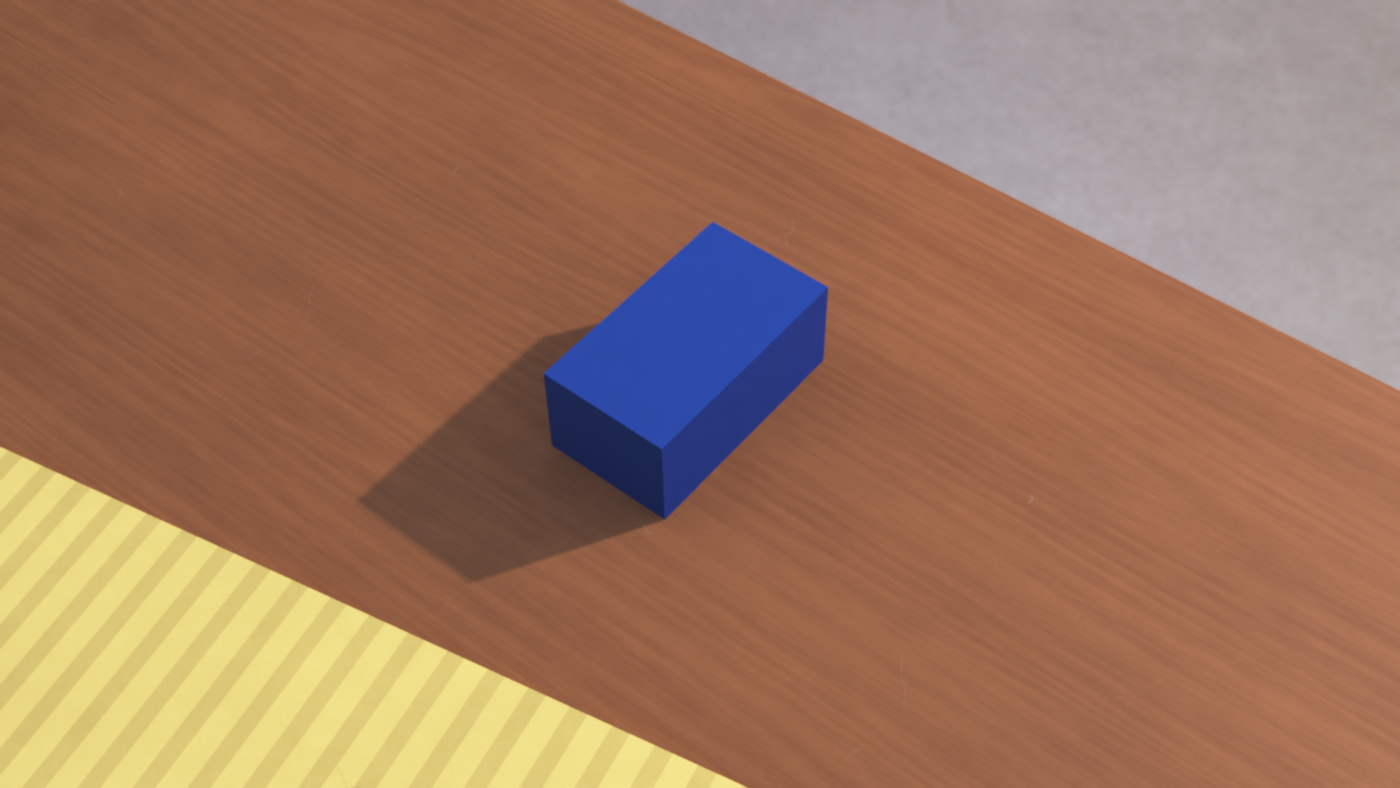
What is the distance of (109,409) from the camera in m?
0.424

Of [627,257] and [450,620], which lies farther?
[627,257]

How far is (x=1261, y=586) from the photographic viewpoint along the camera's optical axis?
39.0 cm

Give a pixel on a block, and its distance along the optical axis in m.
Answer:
(686, 368), 0.397 m

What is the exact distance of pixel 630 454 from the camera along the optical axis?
0.394 metres

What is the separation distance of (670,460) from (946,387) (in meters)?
0.074

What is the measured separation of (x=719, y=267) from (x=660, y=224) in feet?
0.159

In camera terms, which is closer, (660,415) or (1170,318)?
(660,415)

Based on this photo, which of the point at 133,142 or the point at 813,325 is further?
the point at 133,142

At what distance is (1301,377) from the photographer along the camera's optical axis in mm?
426

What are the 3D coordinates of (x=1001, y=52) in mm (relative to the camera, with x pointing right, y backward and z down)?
(262, -1605, -297)

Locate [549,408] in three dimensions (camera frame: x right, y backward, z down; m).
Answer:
(-0.033, -0.405, 0.003)

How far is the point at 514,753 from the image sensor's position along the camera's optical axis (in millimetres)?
364

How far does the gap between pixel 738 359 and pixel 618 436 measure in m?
0.031

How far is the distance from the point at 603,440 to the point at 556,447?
2.1 centimetres

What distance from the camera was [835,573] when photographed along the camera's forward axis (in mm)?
393

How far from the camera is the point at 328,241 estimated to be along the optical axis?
0.457 metres

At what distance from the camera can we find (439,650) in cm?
37.9
